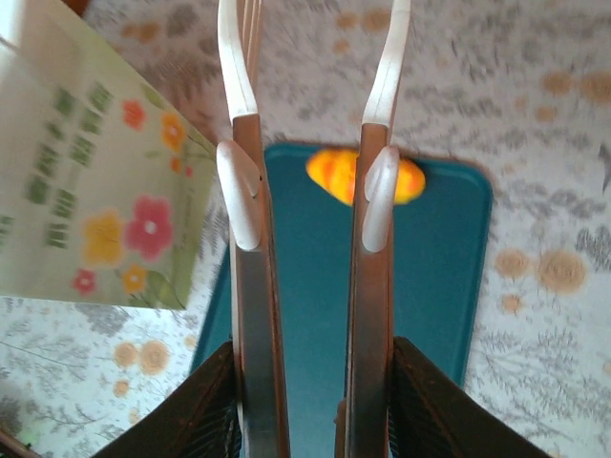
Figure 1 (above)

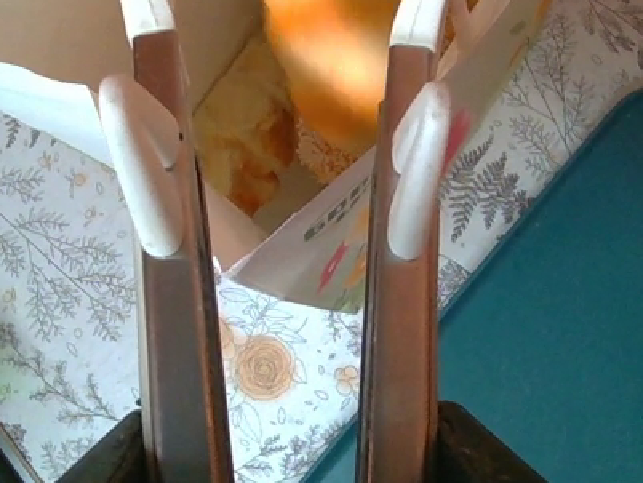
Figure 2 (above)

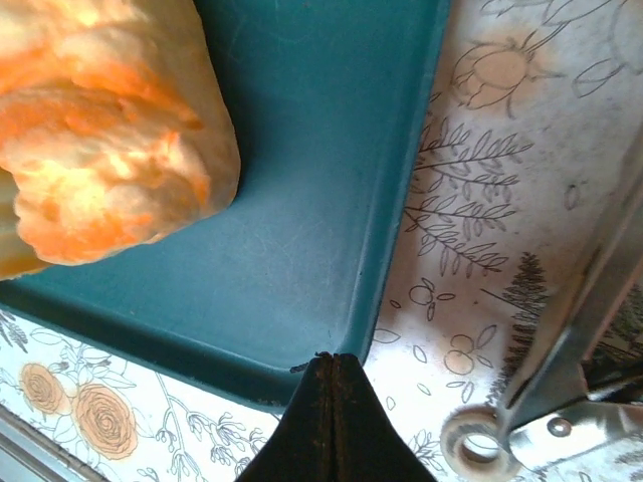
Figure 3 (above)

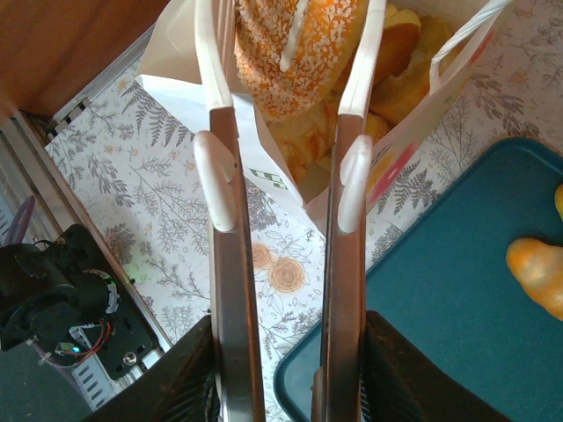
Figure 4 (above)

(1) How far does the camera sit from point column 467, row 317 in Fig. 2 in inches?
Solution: Approximately 14.3 inches.
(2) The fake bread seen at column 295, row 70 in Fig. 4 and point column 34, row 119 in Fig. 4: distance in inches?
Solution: Approximately 22.3 inches.
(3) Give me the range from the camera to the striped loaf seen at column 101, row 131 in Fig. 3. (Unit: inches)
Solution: Approximately 3.5 inches.
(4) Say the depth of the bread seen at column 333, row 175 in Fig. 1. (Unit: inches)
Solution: Approximately 15.3 inches.
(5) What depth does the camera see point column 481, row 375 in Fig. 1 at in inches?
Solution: Approximately 13.3 inches.
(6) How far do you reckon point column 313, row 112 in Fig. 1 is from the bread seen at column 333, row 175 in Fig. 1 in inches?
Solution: Approximately 4.5 inches.
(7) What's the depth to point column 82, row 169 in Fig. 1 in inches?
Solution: Approximately 11.5 inches.
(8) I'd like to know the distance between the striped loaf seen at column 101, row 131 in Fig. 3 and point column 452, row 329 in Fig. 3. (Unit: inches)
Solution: Approximately 4.3 inches.
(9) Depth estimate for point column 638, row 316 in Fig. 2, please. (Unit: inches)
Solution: Approximately 13.7 inches.
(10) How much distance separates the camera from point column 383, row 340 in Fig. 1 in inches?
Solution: Approximately 3.2 inches.
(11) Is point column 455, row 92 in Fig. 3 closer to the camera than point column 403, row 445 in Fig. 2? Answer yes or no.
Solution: No.
